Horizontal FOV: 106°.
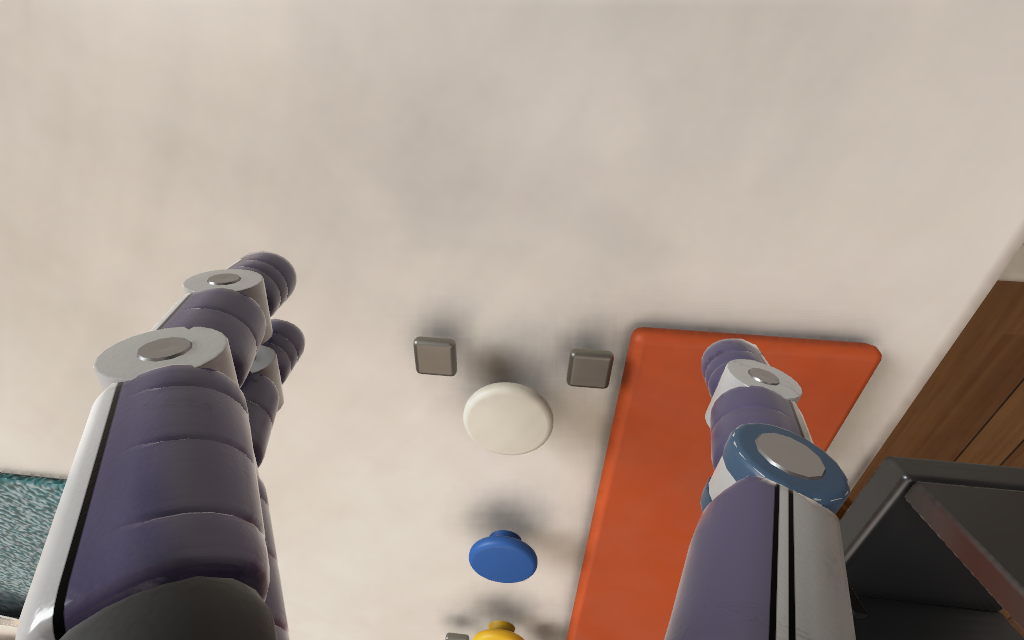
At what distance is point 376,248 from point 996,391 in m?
1.660

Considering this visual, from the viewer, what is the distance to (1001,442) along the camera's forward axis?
114.4 cm

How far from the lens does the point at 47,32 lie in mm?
161

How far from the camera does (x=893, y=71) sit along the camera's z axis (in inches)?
5.62

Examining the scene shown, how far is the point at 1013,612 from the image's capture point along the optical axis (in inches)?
6.54

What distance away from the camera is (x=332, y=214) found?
0.618ft

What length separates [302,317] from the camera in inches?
8.63

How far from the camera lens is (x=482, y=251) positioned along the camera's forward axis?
191 mm

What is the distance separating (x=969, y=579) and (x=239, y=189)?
19.15 inches

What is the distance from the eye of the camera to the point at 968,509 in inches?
7.75

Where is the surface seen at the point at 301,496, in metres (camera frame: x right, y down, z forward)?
(-0.163, 0.136, 0.300)

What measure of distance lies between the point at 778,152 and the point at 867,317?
98mm

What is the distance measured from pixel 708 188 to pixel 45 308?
0.373 meters

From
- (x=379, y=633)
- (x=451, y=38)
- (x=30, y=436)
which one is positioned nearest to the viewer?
(x=451, y=38)

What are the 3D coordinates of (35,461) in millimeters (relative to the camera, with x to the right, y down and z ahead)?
(-379, 113, 309)

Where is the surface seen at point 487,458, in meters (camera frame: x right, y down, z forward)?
(-0.016, 0.093, 0.261)

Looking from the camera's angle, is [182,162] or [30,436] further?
[30,436]

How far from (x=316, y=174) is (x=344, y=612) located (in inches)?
16.55

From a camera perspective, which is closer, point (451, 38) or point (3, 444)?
point (451, 38)

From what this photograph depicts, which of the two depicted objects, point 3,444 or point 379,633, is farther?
point 379,633

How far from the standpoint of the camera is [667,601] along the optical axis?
0.991 feet

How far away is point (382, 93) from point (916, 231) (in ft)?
0.774

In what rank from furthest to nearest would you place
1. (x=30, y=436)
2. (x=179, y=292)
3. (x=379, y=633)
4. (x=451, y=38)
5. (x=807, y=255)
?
(x=379, y=633) → (x=30, y=436) → (x=179, y=292) → (x=807, y=255) → (x=451, y=38)
